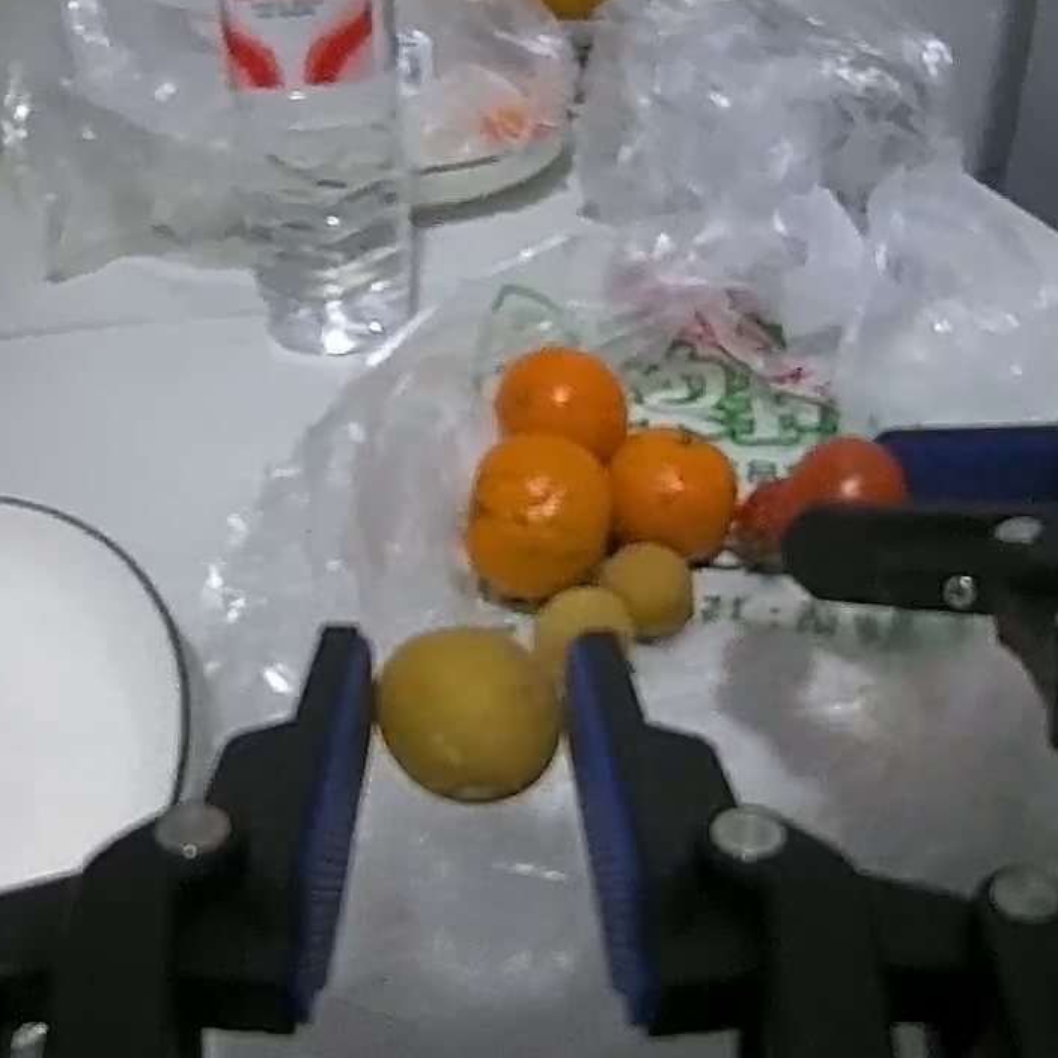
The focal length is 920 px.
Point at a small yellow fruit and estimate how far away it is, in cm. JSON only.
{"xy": [647, 574], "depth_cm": 23.8}
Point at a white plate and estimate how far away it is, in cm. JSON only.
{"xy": [3, 662], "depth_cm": 23.0}
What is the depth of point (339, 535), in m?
0.215
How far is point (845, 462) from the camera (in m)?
0.165
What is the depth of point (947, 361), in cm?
33.0
